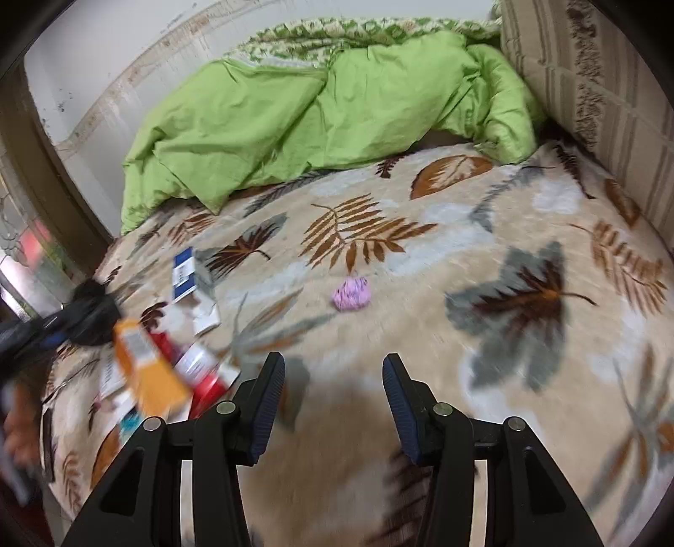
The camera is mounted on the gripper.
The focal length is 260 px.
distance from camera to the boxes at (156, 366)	16.6 centimetres
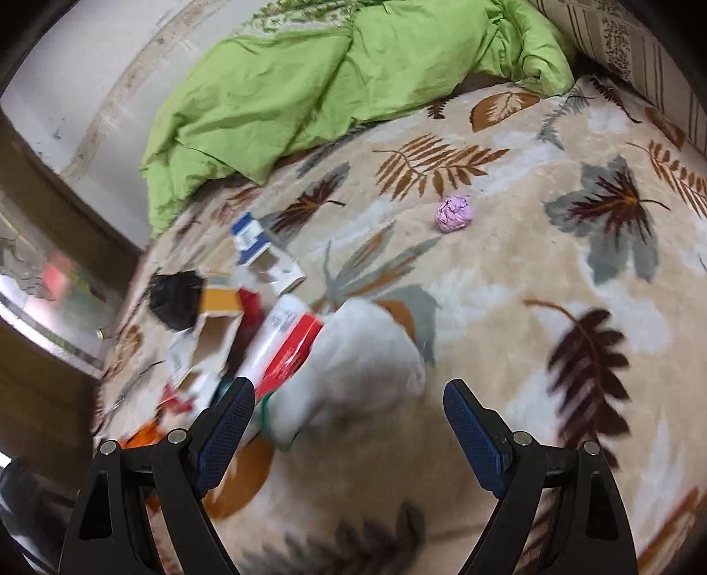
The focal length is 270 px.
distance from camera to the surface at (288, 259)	27.4 centimetres
